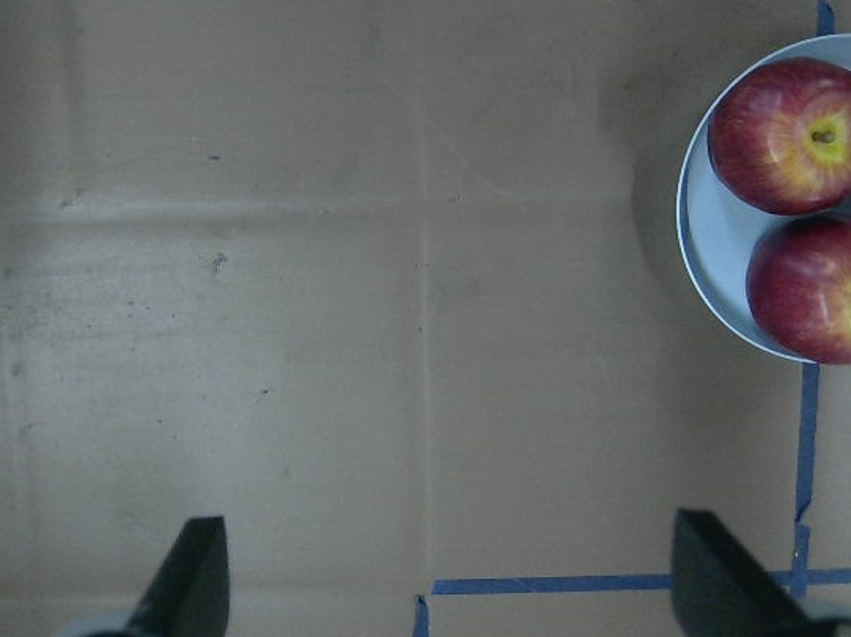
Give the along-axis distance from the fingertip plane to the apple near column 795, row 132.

20 cm

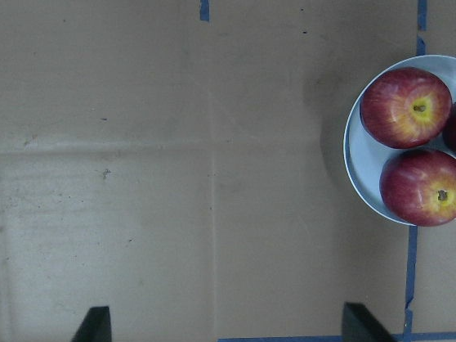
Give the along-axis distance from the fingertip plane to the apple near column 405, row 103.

20 cm

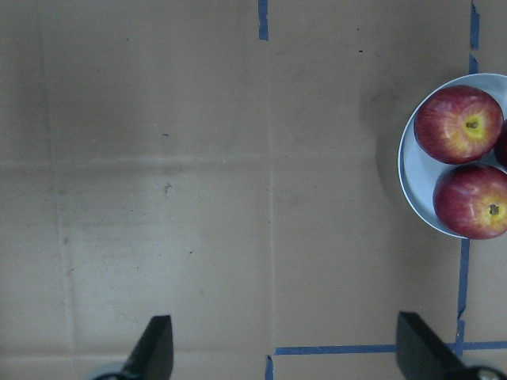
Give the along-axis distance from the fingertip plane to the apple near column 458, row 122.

20 cm

